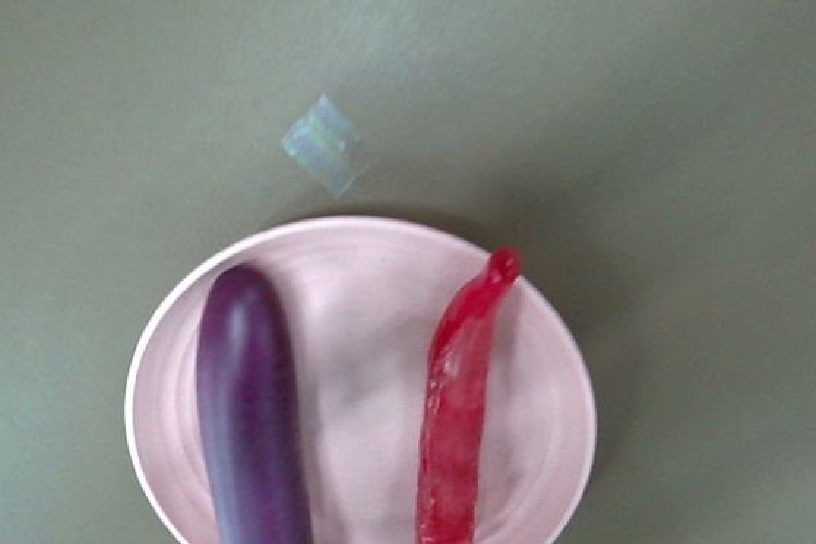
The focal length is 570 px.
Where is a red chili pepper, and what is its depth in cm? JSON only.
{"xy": [458, 413], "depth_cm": 23.1}
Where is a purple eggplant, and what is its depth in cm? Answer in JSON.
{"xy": [259, 462], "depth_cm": 21.6}
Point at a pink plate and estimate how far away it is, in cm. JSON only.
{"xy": [541, 418], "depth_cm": 24.7}
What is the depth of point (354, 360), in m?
0.24
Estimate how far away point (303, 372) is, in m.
0.24
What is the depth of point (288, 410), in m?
0.22
